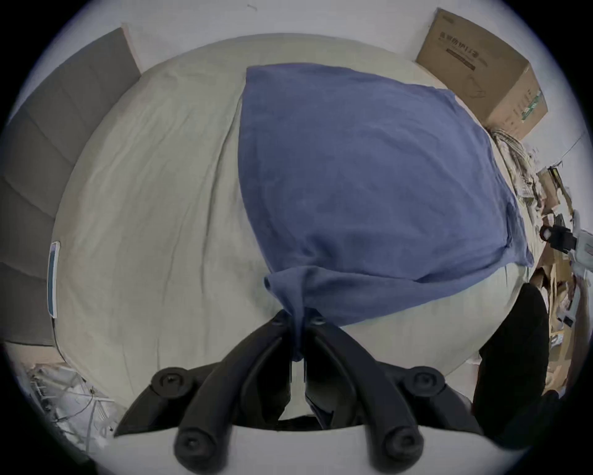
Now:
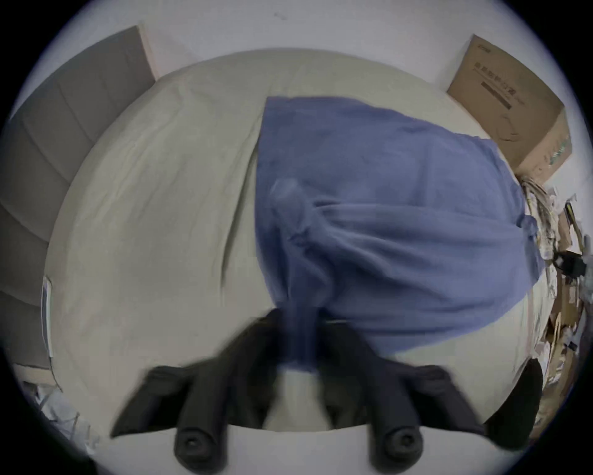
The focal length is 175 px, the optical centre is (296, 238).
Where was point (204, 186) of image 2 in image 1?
[209, 119]
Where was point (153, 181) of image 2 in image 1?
[167, 126]
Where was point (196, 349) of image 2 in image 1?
[201, 205]
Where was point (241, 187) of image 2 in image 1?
[235, 115]
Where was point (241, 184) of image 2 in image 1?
[235, 114]
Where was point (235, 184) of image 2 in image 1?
[231, 114]
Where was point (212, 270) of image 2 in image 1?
[217, 155]
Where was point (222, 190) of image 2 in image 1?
[222, 118]
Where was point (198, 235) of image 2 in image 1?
[207, 141]
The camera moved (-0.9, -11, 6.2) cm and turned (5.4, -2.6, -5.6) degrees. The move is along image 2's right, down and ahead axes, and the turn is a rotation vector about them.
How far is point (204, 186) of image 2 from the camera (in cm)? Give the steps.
Match in image 1: (209, 119)
Lens distortion: too large to triangulate
Depth by eye ~ 15.1 cm
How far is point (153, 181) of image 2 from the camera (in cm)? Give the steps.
Match in image 1: (167, 126)
Lens distortion: too large to triangulate
Depth by eye ~ 15.5 cm
